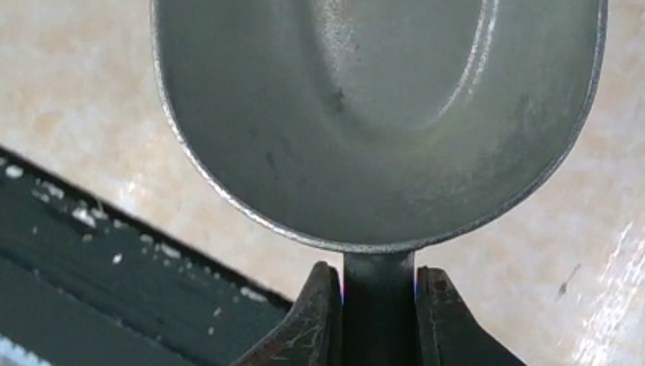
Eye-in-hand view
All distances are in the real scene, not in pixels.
Query: What's the length of the vector from point [205, 342] to point [636, 120]? Tell me briefly.
Result: Estimated: 30.2 centimeters.
Query: Depth-wise, which is further back, point [636, 120] or point [424, 124]? Tell me briefly.
Result: point [636, 120]
Query: which one is more distant point [597, 247] or point [205, 342]
Answer in a sentence.
Result: Point [205, 342] is deeper.
Query: Check whether point [411, 274] lies at a greater depth than point [112, 350].
Result: no
